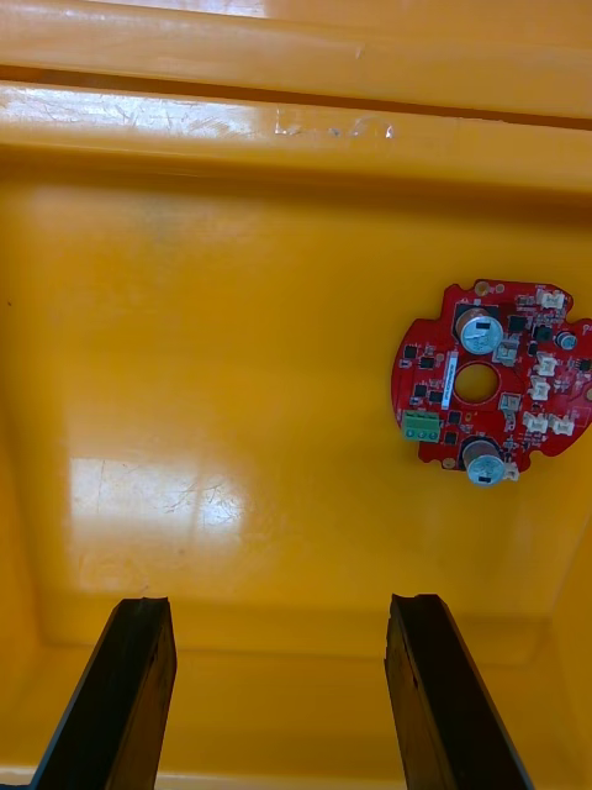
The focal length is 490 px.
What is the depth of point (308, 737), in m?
0.258
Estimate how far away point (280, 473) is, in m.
0.244
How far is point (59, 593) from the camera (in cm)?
27.5
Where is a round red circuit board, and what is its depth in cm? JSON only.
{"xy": [543, 388], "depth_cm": 21.0}
